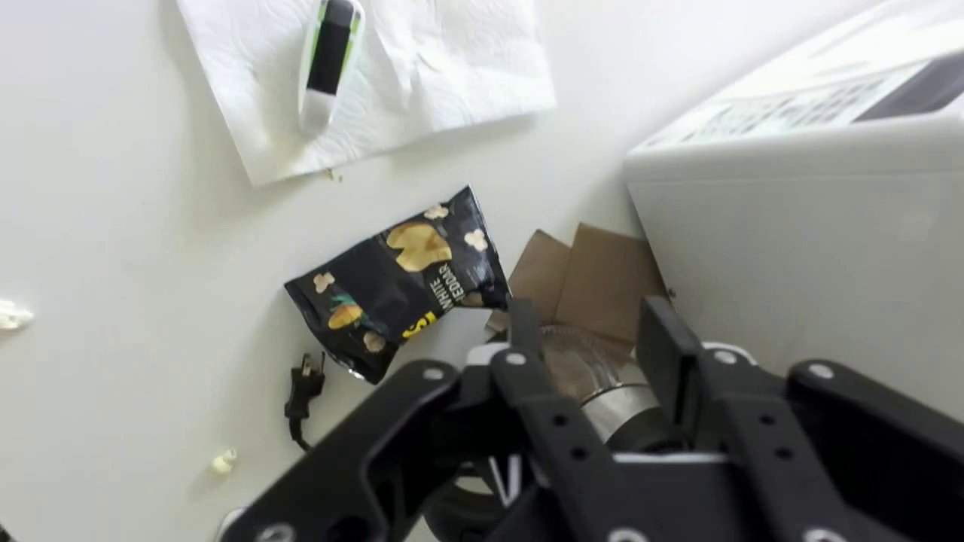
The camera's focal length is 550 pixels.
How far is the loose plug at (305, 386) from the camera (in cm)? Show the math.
Real size ≈ 7.4 cm
Opposite edges: (295, 442), (311, 355)
Apparent size = √((311 − 295)² + (442 − 355)²) = 88 px
Depth = focal length × real size / apparent size = 550 × 7.4 / 88 = 46.2 cm
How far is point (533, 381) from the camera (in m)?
0.117
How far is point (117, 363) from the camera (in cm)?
42.6
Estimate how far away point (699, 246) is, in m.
0.480
